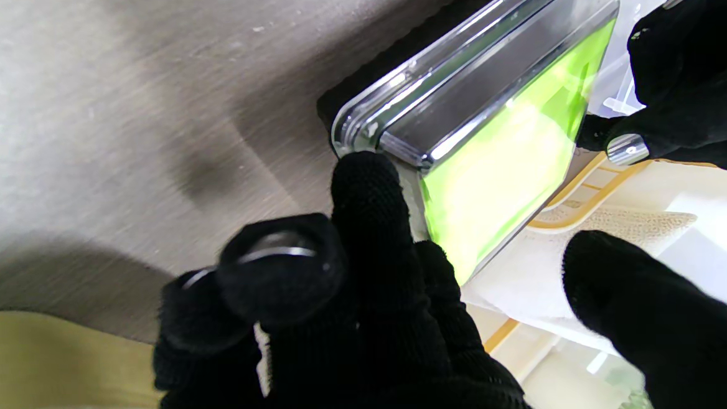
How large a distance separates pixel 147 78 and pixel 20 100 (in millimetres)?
31

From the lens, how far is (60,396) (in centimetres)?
10.4

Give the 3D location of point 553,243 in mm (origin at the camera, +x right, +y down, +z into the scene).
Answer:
(227, 46, 393)

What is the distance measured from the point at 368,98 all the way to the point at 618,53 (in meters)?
0.235

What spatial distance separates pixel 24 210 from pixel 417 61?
0.466ft

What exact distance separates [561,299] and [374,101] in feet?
1.074

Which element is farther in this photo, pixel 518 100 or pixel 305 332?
pixel 518 100

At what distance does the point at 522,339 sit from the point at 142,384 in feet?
1.069

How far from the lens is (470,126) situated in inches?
5.17

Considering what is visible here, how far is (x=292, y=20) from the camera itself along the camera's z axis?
0.127 meters

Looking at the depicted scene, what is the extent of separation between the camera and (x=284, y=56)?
133 millimetres

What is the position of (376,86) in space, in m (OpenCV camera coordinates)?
(0.006, -0.046, 0.134)

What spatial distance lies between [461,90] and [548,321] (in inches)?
11.83

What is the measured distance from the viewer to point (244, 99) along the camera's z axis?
13.3 centimetres

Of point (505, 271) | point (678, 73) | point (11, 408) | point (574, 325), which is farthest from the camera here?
point (505, 271)

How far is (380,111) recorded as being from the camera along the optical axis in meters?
0.131

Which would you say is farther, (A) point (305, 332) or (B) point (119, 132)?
(B) point (119, 132)

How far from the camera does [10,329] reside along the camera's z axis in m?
0.118

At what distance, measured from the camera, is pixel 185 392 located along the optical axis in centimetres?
9.6

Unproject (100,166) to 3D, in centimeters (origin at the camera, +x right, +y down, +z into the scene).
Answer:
(-8.6, -1.2, 11.7)

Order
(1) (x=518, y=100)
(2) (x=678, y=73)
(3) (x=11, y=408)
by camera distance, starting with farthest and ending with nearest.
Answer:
1. (2) (x=678, y=73)
2. (1) (x=518, y=100)
3. (3) (x=11, y=408)

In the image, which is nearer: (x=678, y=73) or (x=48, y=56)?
(x=48, y=56)

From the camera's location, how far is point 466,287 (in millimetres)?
396
